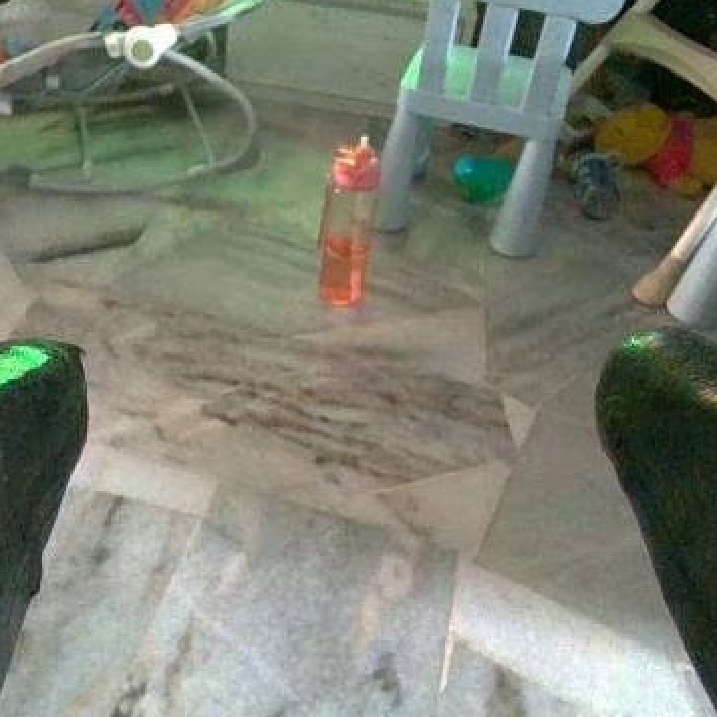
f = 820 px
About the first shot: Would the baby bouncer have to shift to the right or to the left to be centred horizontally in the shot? right
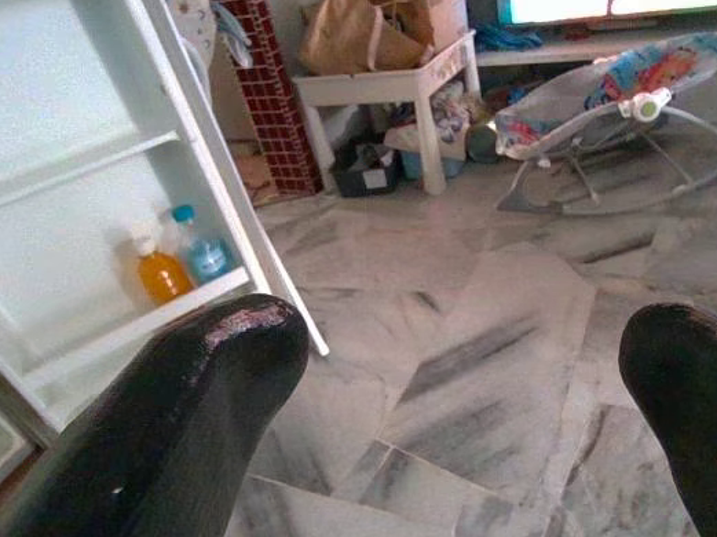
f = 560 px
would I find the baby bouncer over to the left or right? right
